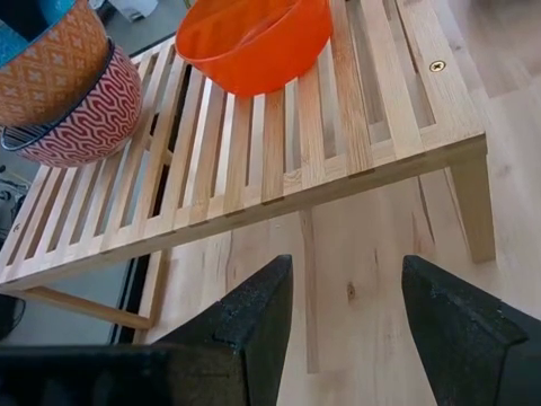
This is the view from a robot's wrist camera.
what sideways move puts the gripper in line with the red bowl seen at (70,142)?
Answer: Left: 19.1 centimetres.
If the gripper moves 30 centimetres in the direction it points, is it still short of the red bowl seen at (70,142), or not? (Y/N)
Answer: N.
